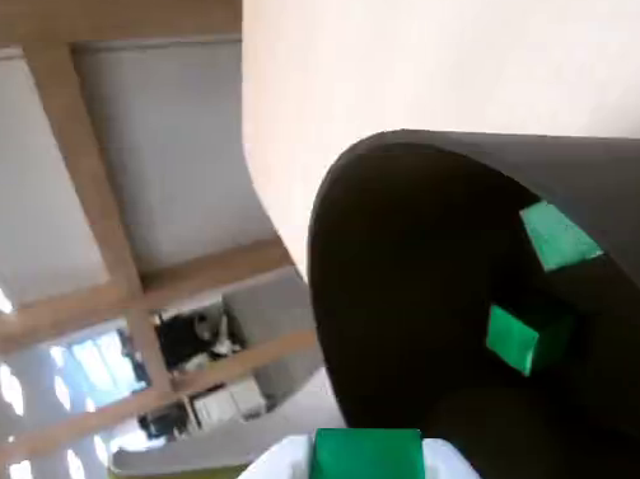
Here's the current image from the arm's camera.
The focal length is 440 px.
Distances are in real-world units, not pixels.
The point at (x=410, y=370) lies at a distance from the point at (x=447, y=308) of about 2.6 centimetres.
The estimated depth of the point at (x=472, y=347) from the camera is 16.8 centimetres.
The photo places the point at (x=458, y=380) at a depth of 16.3 centimetres.
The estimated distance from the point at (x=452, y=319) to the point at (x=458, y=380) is 2.4 centimetres.
